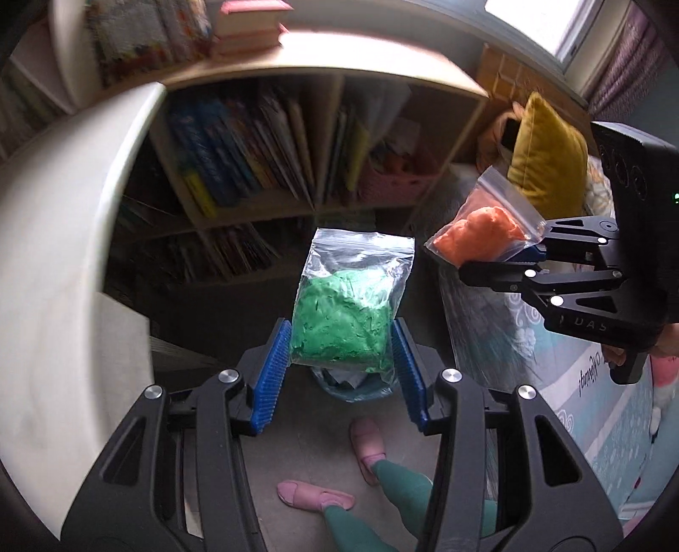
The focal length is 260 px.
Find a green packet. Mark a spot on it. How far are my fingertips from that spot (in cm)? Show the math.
Where the fingertips would meet: at (340, 334), depth ~ 13.1 cm
Green packet: at (345, 309), depth ~ 11.6 cm
Ahead = object depth - fingertip depth = 11.6 - 13.1 = -1.5 cm
Right of the fingertips ~ 0.2 cm
Down from the fingertips ~ -1.5 cm
Distance = sqrt(ahead**2 + right**2 + down**2) = sqrt((-1.5)**2 + 0.2**2 + (-1.5)**2) = 2.1 cm
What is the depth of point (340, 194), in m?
0.625
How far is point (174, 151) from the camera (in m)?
0.375
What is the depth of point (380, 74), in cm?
31.7
